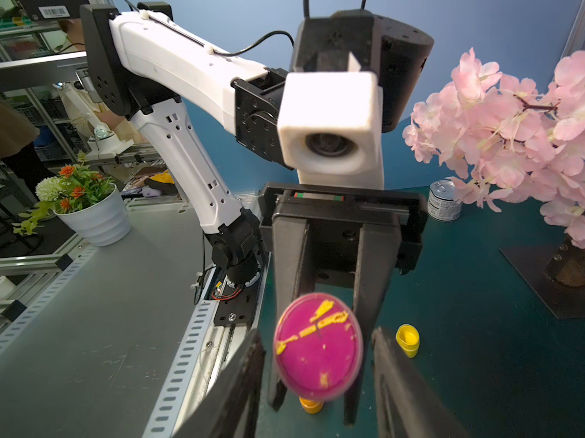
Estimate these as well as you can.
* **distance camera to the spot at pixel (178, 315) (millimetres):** 502
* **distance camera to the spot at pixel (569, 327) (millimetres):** 351
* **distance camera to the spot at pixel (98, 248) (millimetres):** 706
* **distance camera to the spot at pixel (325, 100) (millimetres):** 75
